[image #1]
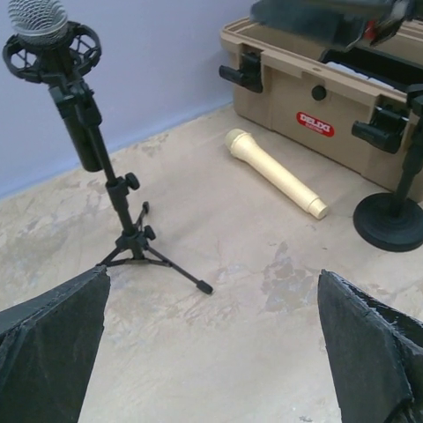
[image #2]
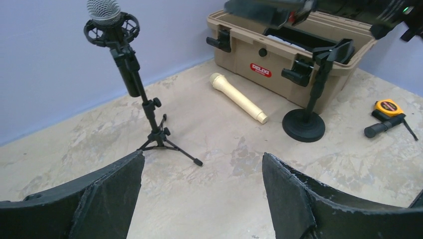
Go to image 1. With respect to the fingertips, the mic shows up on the left side of the frame.
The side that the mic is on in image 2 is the left.
